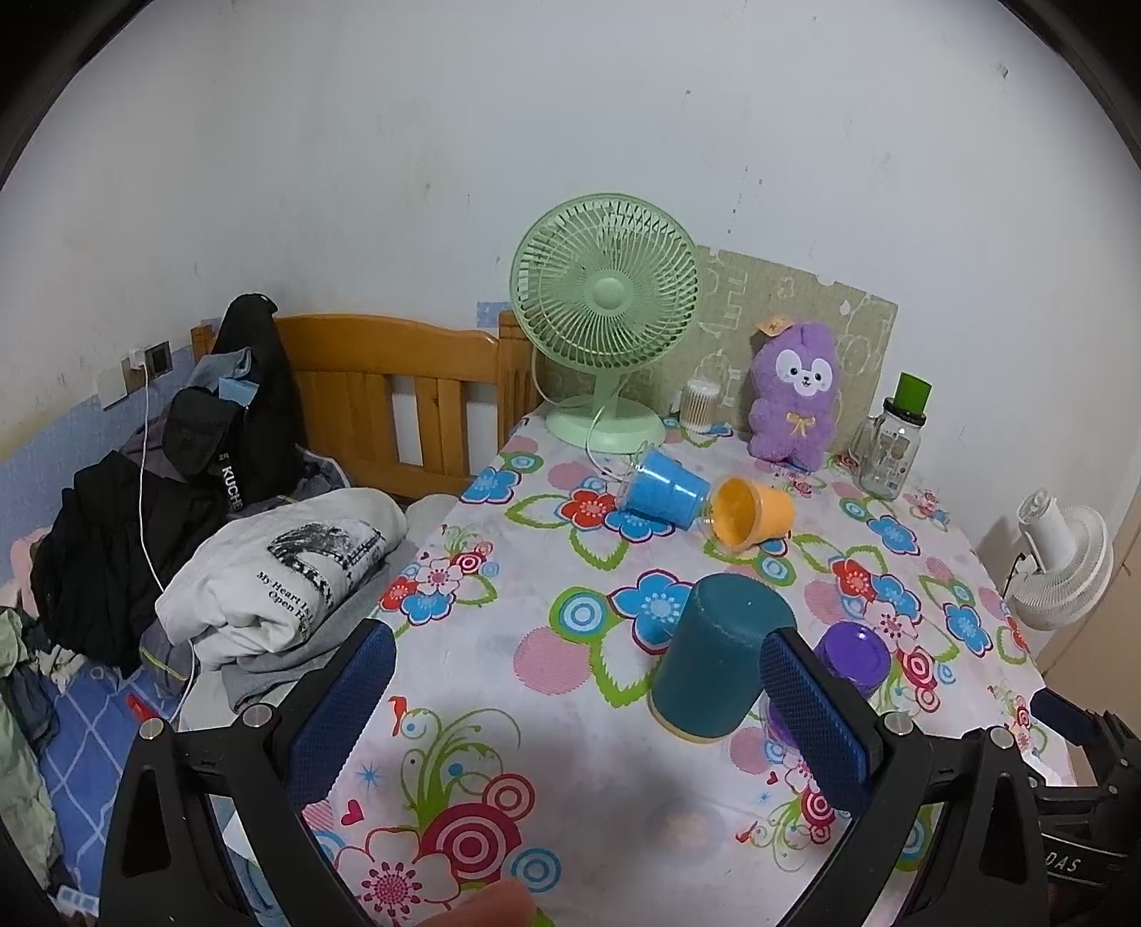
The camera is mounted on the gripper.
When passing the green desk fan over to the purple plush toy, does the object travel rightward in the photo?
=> yes
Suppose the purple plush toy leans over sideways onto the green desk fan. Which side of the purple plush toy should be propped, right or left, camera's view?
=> left
